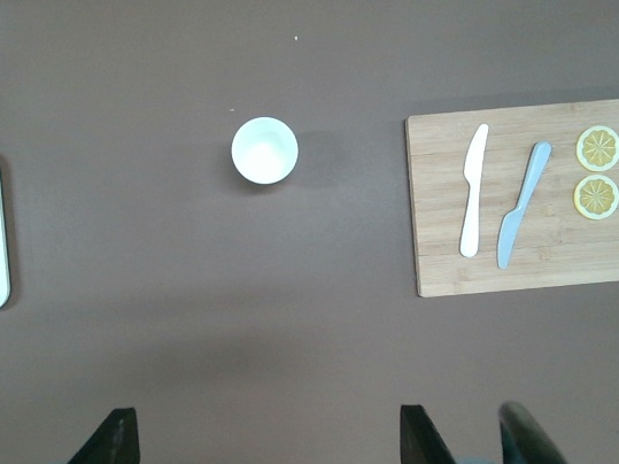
Operator: Quick one: depth of the surface at 61,312? Round it.
Robot: 59cm
Operator: Does the wooden cutting board located at 535,208 fall at a range of less than 100cm from the camera? (Y/N)
Robot: Y
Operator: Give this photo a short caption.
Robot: Gripper above a kitchen-style tabletop
Operator: Estimate how far from the lens the surface at 578,258 is. Round it.
Robot: 59cm
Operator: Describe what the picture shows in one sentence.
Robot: Seen from above, a gray-brown surface holds a small white cup or bowl and a wooden board with one white knife, one light blue knife and two lemon slices, with dark gripper parts at the bottom edge and part of a pale object at the left edge.
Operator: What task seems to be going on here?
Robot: A robot or hand-held gripper seems to be about to handle items on a kitchen-style table setup.
